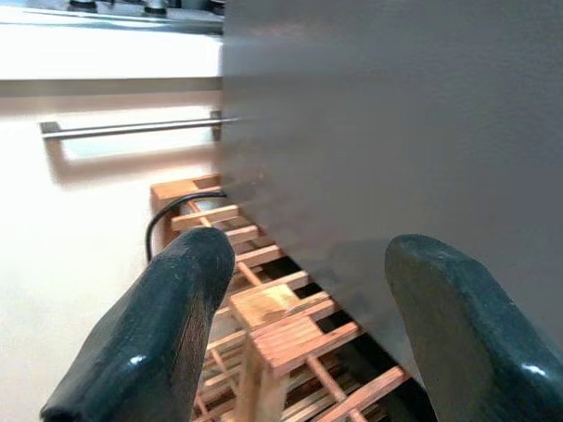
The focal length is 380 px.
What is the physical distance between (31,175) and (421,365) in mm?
420

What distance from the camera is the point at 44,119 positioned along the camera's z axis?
1.192 ft

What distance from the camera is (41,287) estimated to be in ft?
1.477

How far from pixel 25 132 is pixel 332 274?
31.9cm

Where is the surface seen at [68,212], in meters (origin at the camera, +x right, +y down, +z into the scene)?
(-0.241, 0.002, 0.422)

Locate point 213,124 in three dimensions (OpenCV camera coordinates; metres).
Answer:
(-0.076, -0.097, 0.424)

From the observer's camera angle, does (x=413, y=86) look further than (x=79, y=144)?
No

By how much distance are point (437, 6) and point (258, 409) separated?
1.013 feet

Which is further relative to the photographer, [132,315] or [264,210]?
[264,210]

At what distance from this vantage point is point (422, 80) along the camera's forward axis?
0.197 m

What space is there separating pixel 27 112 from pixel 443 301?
15.95 inches

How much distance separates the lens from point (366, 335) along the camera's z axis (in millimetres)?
290

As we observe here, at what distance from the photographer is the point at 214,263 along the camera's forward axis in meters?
0.086

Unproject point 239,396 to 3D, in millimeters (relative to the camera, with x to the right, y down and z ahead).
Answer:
(-36, 161, 326)

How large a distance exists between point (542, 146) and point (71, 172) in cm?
41.5

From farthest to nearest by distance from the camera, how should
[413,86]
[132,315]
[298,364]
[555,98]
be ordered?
1. [298,364]
2. [413,86]
3. [555,98]
4. [132,315]

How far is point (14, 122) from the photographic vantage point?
0.351 metres

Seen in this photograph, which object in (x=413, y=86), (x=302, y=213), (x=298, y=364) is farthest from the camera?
(x=302, y=213)

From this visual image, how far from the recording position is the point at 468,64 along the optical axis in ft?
0.577

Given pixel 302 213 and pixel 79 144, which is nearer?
pixel 302 213

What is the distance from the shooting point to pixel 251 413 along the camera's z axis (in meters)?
0.322

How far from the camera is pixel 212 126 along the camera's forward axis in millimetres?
440

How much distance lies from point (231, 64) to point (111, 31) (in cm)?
13.0
